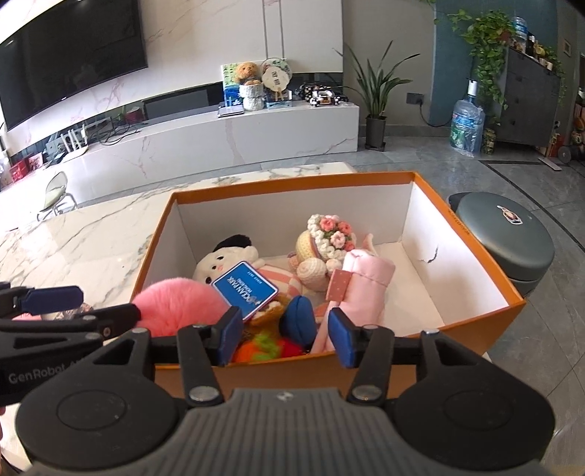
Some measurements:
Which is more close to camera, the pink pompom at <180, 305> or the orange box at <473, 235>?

pink pompom

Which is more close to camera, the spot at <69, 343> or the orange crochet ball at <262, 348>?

spot at <69, 343>

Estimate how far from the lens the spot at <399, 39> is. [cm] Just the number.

148.7

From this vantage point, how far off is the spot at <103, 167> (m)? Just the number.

1.352

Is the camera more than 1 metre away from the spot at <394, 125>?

Yes.

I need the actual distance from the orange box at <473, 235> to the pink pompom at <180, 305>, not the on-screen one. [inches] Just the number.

9.7

